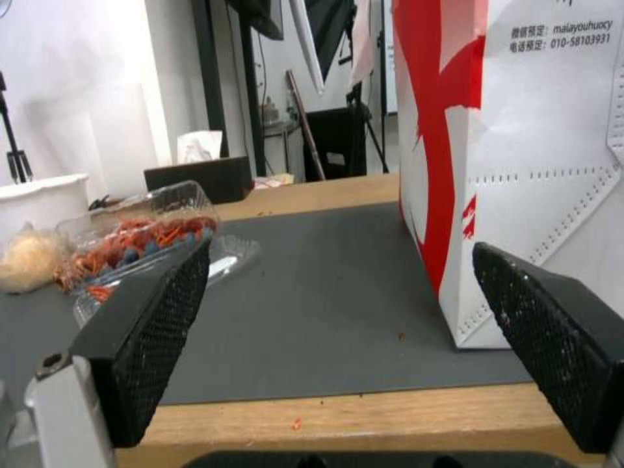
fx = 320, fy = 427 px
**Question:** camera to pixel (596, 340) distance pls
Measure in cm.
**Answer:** The distance from the camera to pixel (596, 340) is 7.2 centimetres.

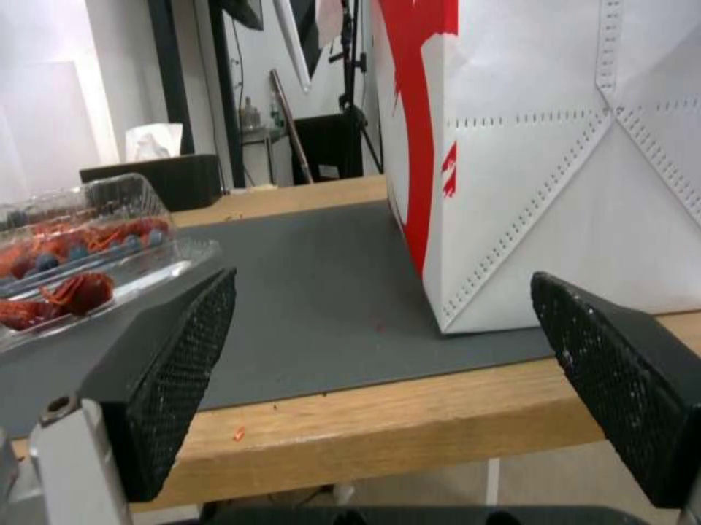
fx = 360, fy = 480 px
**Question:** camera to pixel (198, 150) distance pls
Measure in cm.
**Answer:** The distance from the camera to pixel (198, 150) is 104.7 centimetres.

